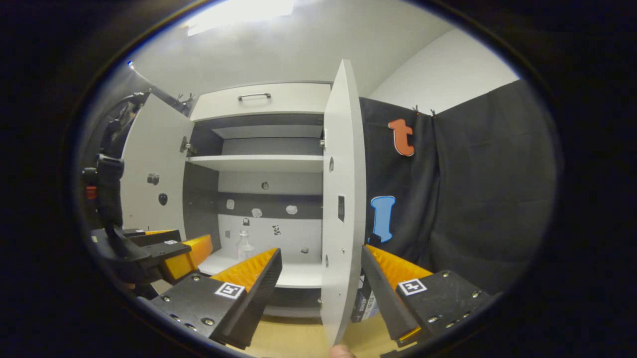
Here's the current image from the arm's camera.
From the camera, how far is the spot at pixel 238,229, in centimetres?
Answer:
It's 67.9 cm away.
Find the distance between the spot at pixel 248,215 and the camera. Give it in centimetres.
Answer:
Around 69.2 cm.
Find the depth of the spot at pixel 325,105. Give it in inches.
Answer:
Maybe 18.2 in.
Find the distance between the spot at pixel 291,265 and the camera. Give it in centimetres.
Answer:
58.4 cm from the camera.
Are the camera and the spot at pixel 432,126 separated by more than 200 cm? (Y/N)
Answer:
N
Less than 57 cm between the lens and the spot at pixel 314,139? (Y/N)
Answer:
N
